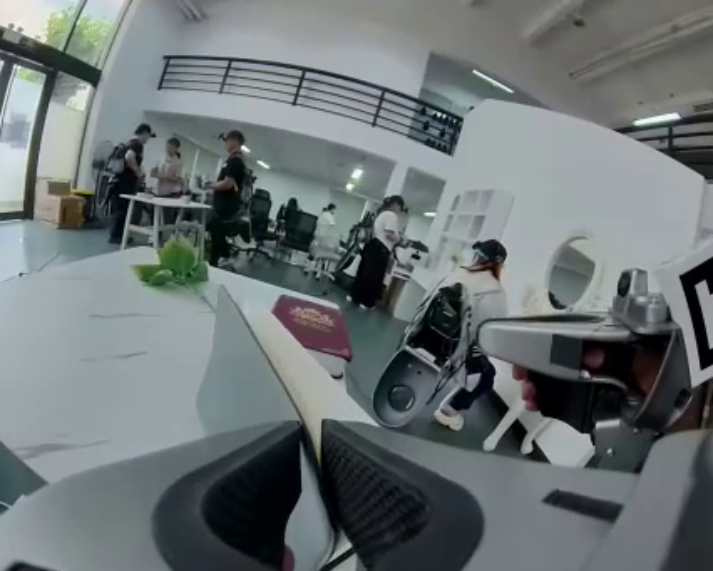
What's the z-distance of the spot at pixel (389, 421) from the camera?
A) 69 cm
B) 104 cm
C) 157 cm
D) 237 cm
C
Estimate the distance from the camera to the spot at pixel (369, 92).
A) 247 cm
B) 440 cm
B
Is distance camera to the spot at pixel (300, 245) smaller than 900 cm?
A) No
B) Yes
B
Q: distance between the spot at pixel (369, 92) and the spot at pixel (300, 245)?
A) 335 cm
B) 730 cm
A
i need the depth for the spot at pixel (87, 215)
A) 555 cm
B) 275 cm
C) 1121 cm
B
